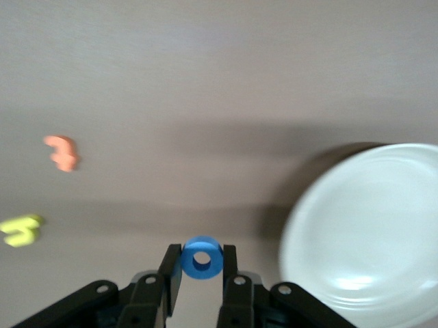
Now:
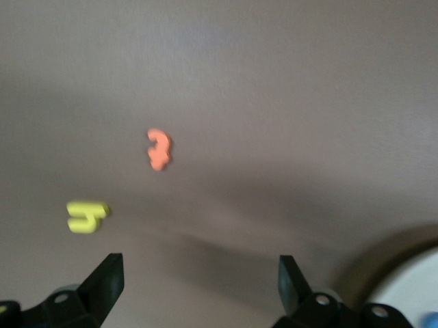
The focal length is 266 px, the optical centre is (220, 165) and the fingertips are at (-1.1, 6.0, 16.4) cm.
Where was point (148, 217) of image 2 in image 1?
[78, 215]
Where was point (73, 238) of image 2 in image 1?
[20, 252]
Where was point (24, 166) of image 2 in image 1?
out of view
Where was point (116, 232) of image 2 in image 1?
[56, 236]
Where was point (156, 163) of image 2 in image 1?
[65, 166]
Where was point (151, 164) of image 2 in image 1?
[60, 167]
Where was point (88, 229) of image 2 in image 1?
[28, 240]
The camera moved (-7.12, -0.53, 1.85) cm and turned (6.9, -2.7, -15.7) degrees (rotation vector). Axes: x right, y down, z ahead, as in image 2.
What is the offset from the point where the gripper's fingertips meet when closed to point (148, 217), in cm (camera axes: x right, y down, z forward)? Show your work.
In image 1: (78, 215)
Lens distortion: small
With the camera's turn undone = (78, 215) rotated by (-6.9, 2.7, 15.7) degrees = (78, 208)
Disparity in x = 78 - 148 = -70 px
Pixels from centre = 78 - 220 = -142 px
Depth = (focal length * move right - pixels from centre * move ahead) / disparity = (266 * (-7.12) - (-142) * 1.85) / (-70) = (-1893.92 - (-262.7)) / (-70) = -1631.22 / (-70) = 23.3 cm
Right of the camera = (x - centre x) * depth / focal length = (148 - 220) * 23.3 / 266 = -6.3 cm
Down from the camera = (y - centre y) * depth / focal length = (217 - 165) * 23.3 / 266 = 4.6 cm
From the fingertips = (right, down, depth) - fingertips = (-6.3, 4.6, 23.3) - (-1.1, 6.0, 16.4) = (-5.2, -1.4, 6.9) cm
Between the fingers? no
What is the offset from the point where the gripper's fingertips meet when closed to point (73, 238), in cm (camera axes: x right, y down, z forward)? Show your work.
In image 1: (20, 252)
Lens distortion: small
With the camera's turn undone = (20, 252) rotated by (-6.9, 2.7, 15.7) degrees = (12, 228)
Disparity in x = 12 - 73 = -61 px
Pixels from centre = 12 - 220 = -208 px
Depth = (focal length * move right - pixels from centre * move ahead) / disparity = (266 * (-7.12) - (-208) * 1.85) / (-61) = (-1893.92 - (-384.8)) / (-61) = -1509.12 / (-61) = 24.7 cm
Right of the camera: about -13.9 cm
Down from the camera: about 6.9 cm
From the fingertips = (right, down, depth) - fingertips = (-13.9, 6.9, 24.7) - (-1.1, 6.0, 16.4) = (-12.8, 0.9, 8.3) cm
Between the fingers? no
